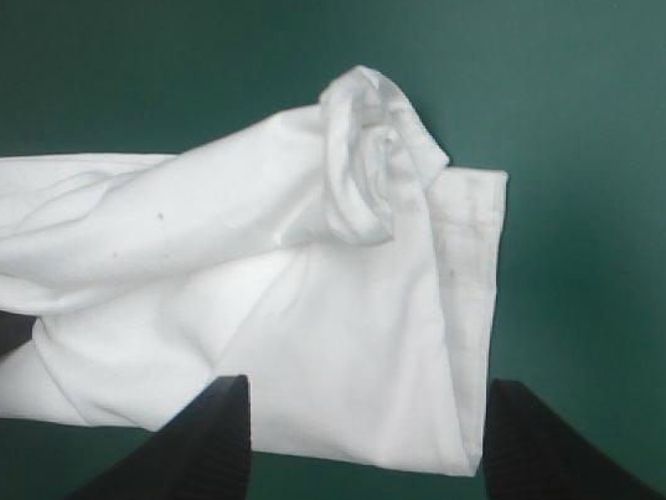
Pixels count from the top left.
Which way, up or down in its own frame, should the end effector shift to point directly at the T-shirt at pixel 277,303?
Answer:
You'd move down.
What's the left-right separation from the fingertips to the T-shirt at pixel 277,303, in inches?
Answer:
Something like 1.5 inches left.
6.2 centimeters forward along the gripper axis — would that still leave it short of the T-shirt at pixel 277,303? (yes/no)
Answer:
Yes.
